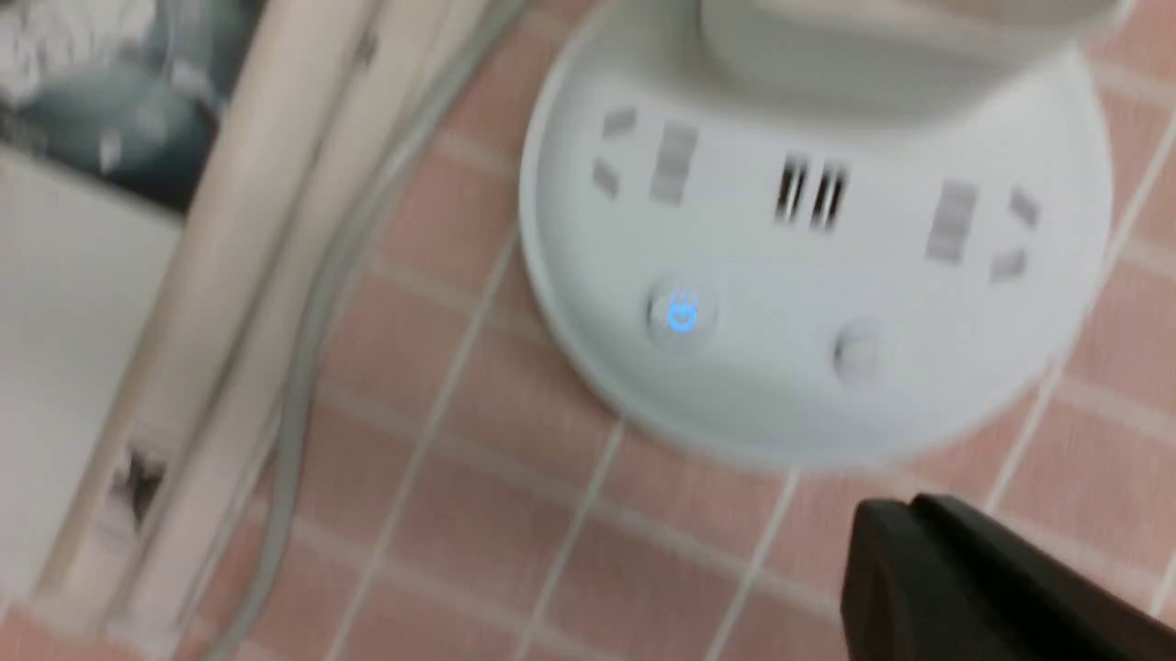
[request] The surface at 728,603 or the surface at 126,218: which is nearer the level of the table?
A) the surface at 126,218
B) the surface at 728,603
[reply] B) the surface at 728,603
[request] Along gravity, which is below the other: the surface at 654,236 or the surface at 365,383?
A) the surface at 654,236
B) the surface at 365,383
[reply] B) the surface at 365,383
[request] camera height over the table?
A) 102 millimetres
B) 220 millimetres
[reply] B) 220 millimetres
